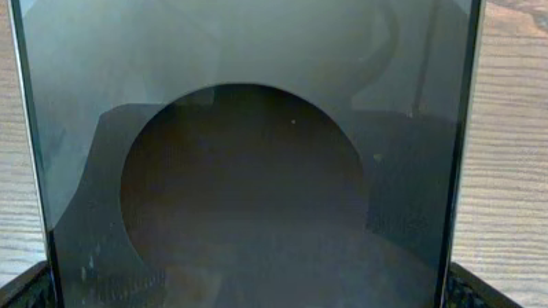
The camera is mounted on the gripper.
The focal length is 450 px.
Input: Work out how far the gripper fingertips are from the phone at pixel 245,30. In cm, please. No need to be exact.
Output: 5cm.
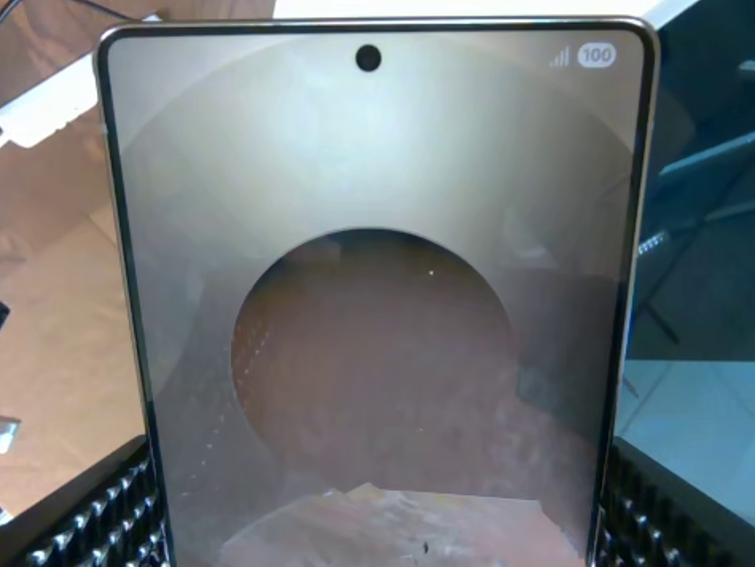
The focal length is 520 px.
Input: Work out how far the gripper fingertips are from the phone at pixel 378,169. In cm, please. No need to be exact.
Output: 5cm.
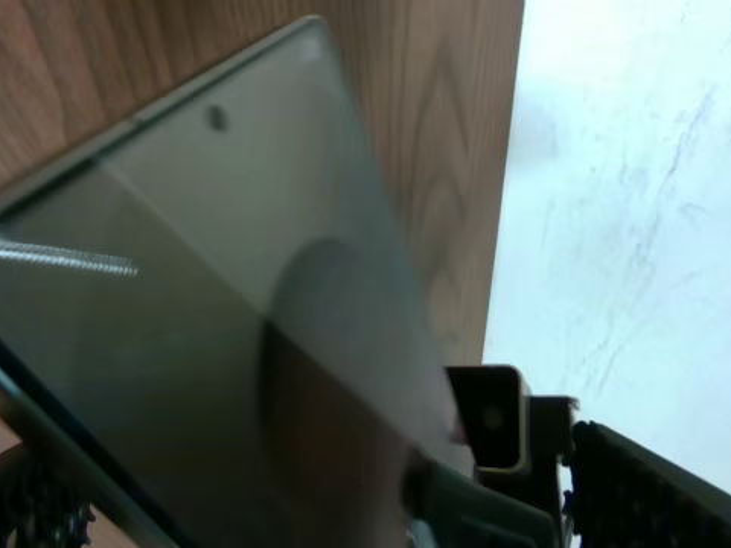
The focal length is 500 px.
Input: Work out how far the gripper fingertips are from the phone at pixel 175,299. In cm, please. No need to be exact.
Output: 5cm.
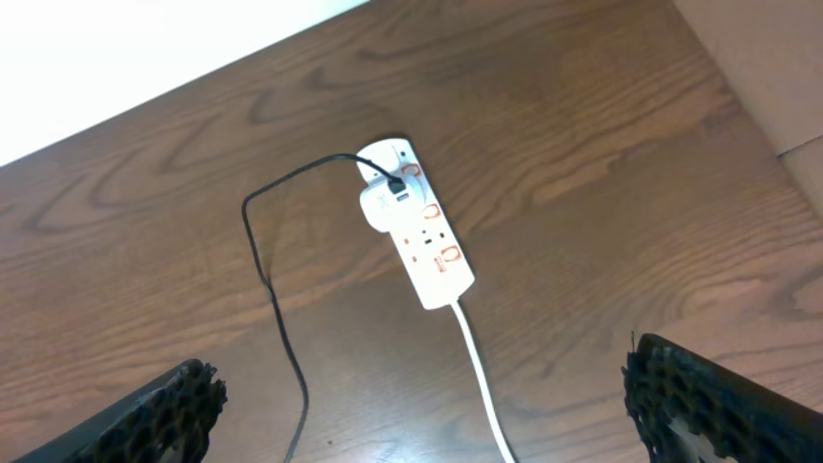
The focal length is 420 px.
Input: Work out how far the gripper fingertips are from the white adapter at pixel 404,212. In cm, please. No need to be exact.
Output: 36cm.
